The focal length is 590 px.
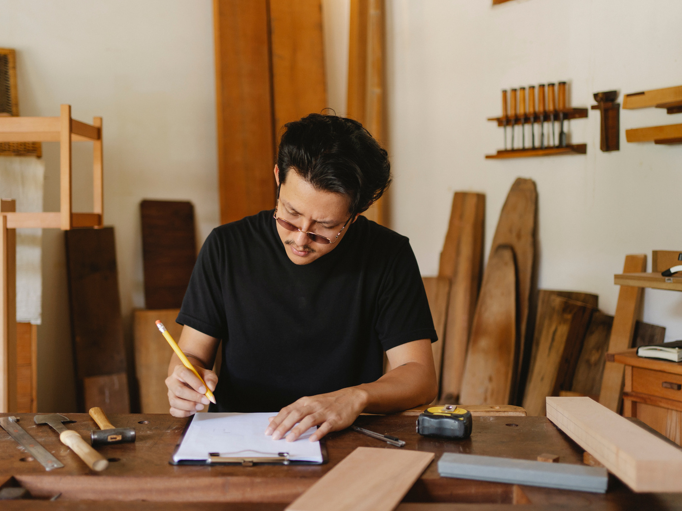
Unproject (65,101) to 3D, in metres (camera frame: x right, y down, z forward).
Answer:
(-1.51, -0.84, 3.15)

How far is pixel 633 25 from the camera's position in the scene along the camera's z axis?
285 centimetres

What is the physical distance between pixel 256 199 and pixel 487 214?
4.55ft

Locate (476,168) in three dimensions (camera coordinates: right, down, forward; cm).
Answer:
(81, -52, 353)

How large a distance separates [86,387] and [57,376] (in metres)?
0.22

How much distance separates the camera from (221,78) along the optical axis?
3.52 metres

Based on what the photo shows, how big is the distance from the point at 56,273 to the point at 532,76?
2807 millimetres

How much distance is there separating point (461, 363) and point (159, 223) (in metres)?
1.94

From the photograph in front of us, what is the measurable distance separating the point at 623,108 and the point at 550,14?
2.48 ft

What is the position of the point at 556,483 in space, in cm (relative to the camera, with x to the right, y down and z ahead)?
(37, 40, 103)

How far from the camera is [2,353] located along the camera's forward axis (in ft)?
7.23

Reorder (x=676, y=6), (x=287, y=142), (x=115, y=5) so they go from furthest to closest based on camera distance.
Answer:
(x=115, y=5) → (x=676, y=6) → (x=287, y=142)

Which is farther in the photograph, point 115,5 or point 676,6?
point 115,5

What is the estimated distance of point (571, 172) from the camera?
3113mm

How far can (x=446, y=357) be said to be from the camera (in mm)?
3435

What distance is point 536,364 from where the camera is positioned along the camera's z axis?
304 cm

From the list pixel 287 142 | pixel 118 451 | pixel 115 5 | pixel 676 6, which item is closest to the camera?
pixel 118 451

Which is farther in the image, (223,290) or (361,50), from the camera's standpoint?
(361,50)

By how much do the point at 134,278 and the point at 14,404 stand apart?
4.02 ft

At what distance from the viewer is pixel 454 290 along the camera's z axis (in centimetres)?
346

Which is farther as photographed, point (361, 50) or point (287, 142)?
point (361, 50)

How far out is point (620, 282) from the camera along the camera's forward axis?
97.3 inches

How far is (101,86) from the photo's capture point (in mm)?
3271
